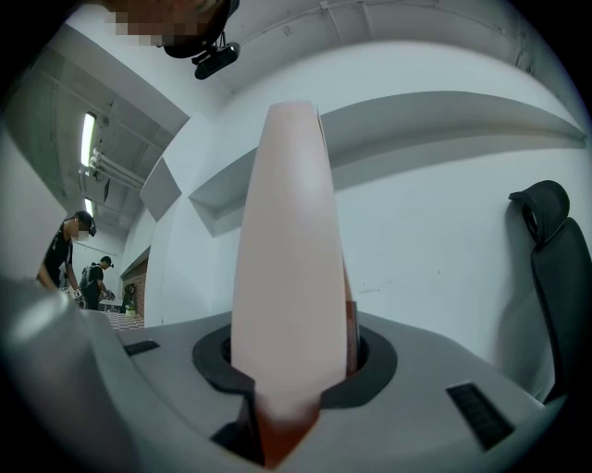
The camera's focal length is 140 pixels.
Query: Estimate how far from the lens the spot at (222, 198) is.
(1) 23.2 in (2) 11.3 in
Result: (1) 23.2 in
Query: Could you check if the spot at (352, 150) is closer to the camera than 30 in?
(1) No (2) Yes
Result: (2) Yes
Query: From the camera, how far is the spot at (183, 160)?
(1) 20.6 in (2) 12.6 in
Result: (1) 20.6 in
